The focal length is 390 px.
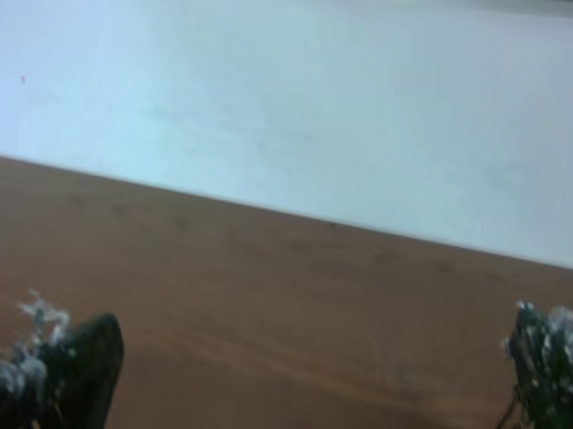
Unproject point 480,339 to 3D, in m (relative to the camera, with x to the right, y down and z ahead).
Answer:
(0.233, 0.150, 0.450)

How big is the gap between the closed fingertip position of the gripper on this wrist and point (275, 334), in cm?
36.1

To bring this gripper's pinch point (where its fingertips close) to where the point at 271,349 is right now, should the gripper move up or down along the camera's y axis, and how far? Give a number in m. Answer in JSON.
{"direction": "down", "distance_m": 0.112}

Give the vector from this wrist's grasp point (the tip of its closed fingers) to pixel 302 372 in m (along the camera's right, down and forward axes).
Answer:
(0.012, 0.127, 0.301)

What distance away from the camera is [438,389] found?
0.385 metres

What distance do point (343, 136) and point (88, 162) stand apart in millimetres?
508

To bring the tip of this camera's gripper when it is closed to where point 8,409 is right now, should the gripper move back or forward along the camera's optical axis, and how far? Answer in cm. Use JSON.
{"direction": "back", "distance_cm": 3.1}

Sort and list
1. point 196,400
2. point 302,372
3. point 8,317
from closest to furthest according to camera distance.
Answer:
point 196,400
point 302,372
point 8,317

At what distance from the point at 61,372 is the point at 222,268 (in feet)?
1.543

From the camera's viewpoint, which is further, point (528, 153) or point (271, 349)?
point (528, 153)

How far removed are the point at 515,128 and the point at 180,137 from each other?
0.544 m

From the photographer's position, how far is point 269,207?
2.329ft

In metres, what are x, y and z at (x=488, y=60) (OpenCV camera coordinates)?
(0.281, -0.215, 0.518)

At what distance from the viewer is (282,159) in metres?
0.665

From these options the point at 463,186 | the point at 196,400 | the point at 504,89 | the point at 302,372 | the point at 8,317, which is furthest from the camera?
the point at 463,186

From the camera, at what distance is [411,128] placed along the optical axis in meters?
0.584

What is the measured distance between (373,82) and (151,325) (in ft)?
1.466

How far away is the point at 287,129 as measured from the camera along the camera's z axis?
2.100 ft

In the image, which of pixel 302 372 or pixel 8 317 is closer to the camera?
pixel 302 372

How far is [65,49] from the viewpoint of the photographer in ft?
2.269

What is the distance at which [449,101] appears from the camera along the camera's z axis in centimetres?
55.4

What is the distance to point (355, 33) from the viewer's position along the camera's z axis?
55.1cm

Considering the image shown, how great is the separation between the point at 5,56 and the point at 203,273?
58.4 cm

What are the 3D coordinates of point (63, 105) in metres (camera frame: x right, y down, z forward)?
(-0.415, -0.204, 0.742)

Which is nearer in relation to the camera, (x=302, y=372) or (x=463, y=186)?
(x=302, y=372)

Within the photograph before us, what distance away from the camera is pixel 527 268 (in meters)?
0.589

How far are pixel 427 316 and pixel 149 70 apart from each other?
0.582 meters
